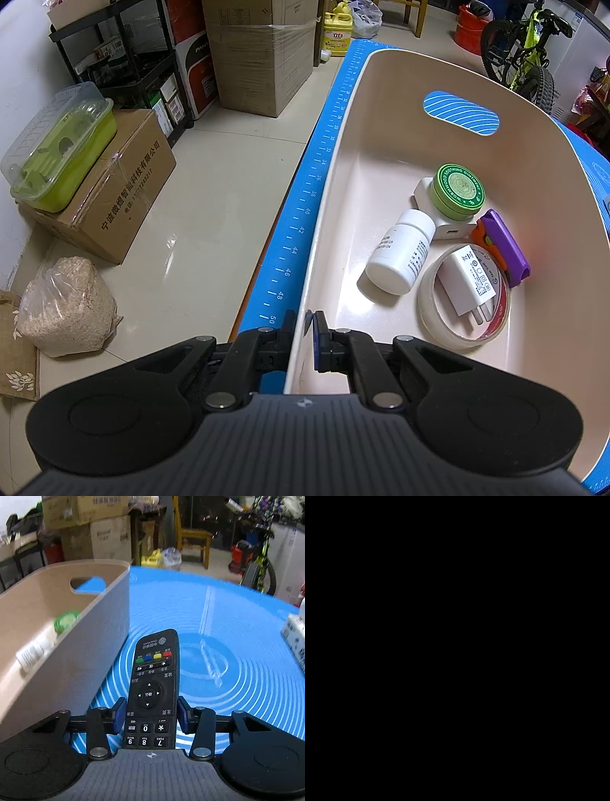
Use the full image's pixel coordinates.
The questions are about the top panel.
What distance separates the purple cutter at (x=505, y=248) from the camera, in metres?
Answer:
0.202 metres.
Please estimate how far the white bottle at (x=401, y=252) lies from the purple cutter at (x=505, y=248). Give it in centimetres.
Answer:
10.7 centimetres.
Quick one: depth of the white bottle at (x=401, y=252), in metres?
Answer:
0.191 metres.
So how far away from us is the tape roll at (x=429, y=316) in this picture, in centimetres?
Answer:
19.6 centimetres.
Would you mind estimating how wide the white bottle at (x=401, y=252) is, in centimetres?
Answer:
3.5 centimetres.
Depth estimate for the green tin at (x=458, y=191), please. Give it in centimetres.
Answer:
20.4 centimetres.
